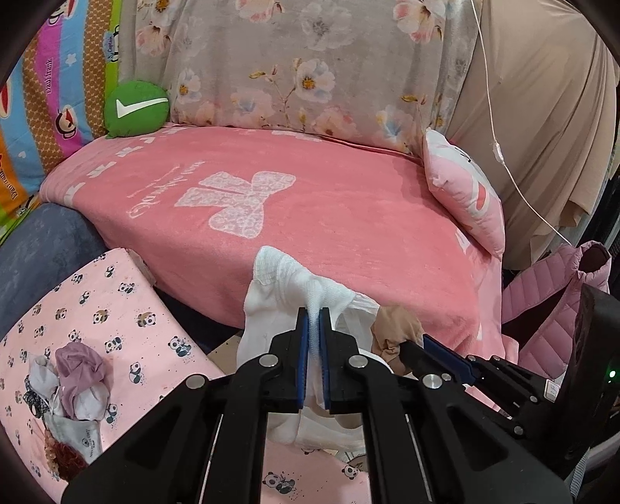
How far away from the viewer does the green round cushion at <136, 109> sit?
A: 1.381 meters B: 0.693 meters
B

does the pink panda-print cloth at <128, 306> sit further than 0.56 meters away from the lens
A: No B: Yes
A

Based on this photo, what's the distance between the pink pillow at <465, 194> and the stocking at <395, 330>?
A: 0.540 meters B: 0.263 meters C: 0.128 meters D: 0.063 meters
A

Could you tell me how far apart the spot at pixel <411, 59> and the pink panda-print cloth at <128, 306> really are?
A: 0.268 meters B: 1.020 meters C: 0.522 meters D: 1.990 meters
B

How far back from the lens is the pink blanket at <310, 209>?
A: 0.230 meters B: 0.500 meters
B

